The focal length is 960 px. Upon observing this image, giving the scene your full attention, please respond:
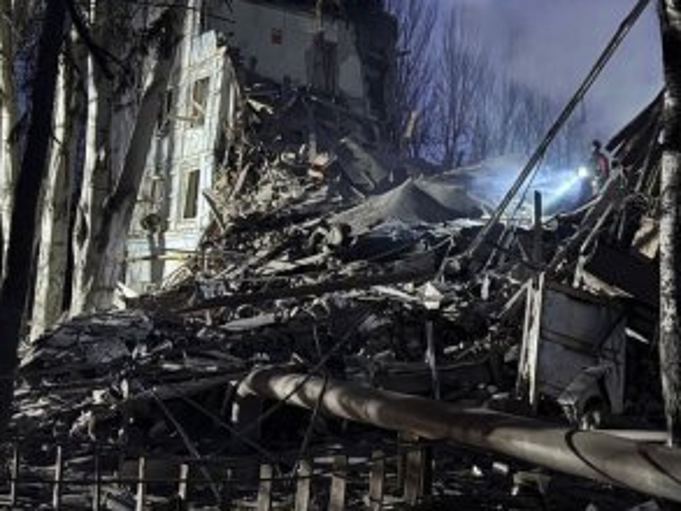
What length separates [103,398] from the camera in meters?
11.6

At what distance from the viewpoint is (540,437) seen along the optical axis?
21.6 ft

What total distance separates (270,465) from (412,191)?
17.1m

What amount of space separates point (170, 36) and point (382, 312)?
5336 mm

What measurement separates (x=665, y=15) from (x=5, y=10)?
16725mm

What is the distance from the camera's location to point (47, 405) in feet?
40.4

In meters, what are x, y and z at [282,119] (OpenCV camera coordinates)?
(-1.89, -4.49, 31.58)

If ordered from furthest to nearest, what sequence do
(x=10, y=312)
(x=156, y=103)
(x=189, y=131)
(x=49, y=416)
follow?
1. (x=189, y=131)
2. (x=156, y=103)
3. (x=49, y=416)
4. (x=10, y=312)

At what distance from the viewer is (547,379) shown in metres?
11.3

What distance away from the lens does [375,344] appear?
13129mm

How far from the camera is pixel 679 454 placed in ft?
18.1

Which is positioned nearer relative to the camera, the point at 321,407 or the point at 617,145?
the point at 321,407

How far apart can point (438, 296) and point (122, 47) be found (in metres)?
6.35

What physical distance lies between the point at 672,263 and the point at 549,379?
575 centimetres

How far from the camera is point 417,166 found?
35.1 meters

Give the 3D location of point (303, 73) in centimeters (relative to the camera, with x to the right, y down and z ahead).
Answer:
(-139, -688, 3590)

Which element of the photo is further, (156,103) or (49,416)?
(156,103)

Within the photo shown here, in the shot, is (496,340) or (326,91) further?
(326,91)

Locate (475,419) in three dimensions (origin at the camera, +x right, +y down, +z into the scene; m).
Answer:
(1.01, 1.21, 7.23)

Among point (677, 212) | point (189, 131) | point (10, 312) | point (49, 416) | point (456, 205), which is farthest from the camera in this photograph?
point (189, 131)

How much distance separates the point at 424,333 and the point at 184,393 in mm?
3618

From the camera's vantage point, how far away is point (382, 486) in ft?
25.7

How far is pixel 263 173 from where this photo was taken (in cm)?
2920
